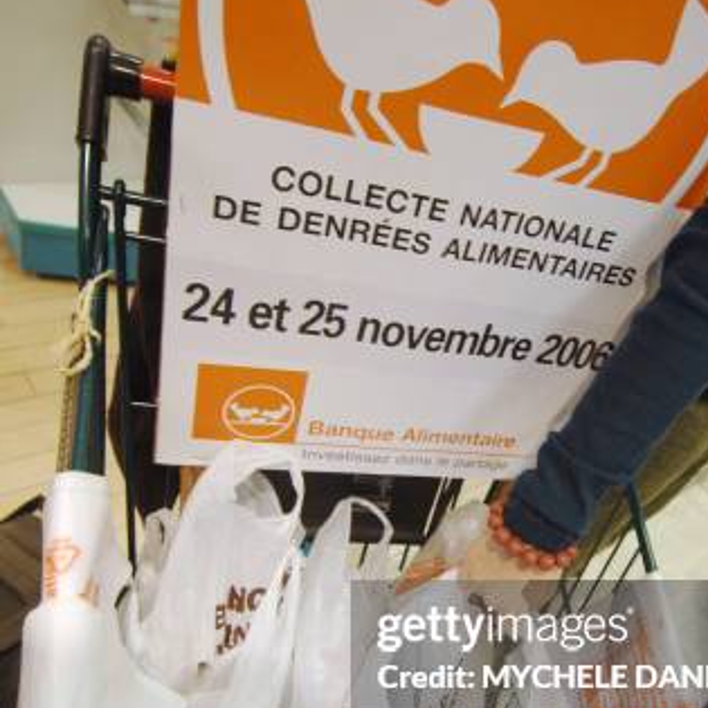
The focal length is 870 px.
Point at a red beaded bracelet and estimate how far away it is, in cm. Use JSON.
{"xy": [527, 547], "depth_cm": 66.8}
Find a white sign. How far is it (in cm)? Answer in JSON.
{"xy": [385, 297], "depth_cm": 65.7}
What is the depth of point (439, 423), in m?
0.763
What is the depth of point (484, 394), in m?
0.748
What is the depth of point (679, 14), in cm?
56.7
